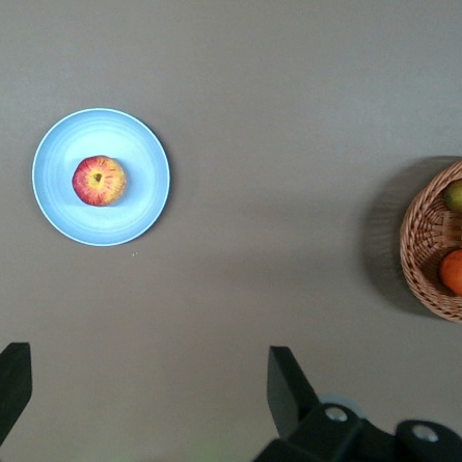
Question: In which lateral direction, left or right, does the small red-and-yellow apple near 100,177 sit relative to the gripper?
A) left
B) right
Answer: A) left

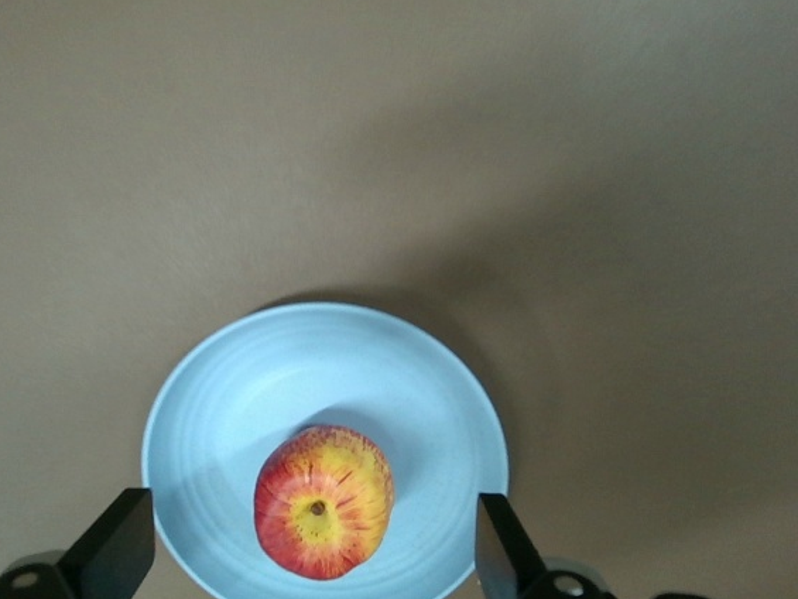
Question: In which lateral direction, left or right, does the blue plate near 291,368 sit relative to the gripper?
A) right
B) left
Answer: B) left

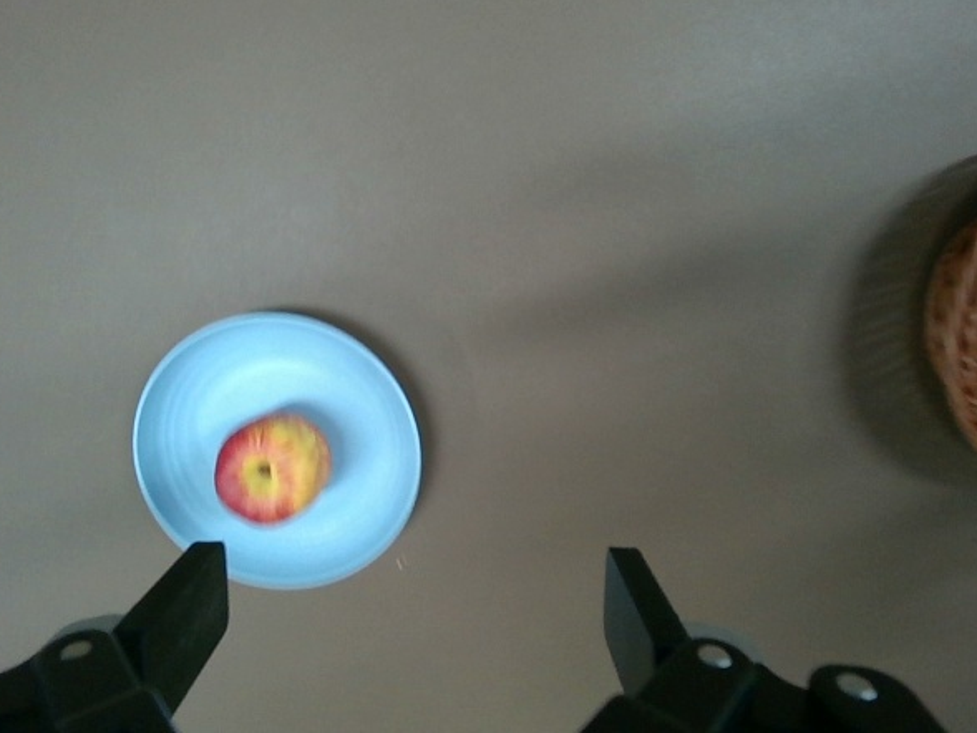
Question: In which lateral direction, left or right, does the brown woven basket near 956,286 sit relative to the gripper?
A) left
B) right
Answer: B) right

